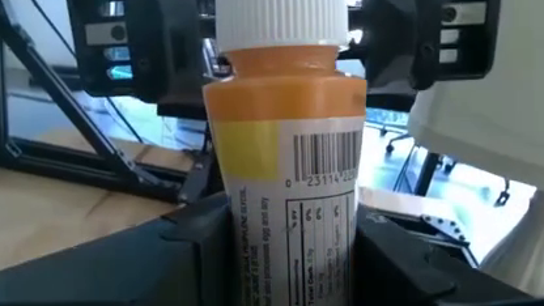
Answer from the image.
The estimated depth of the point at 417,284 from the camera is 0.064 m.
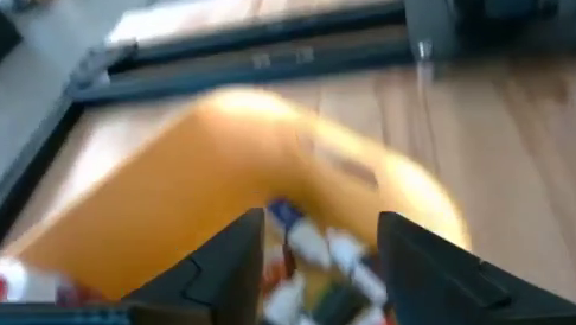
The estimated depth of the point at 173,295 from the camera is 0.060 m.
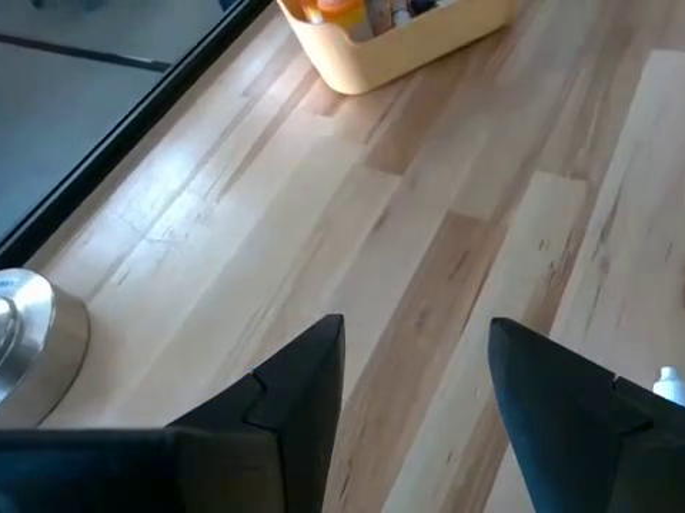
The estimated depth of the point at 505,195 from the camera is 0.305 m.
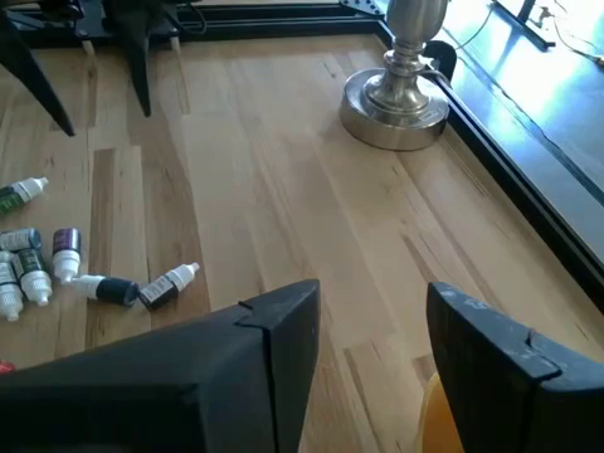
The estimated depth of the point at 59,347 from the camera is 0.300 m.
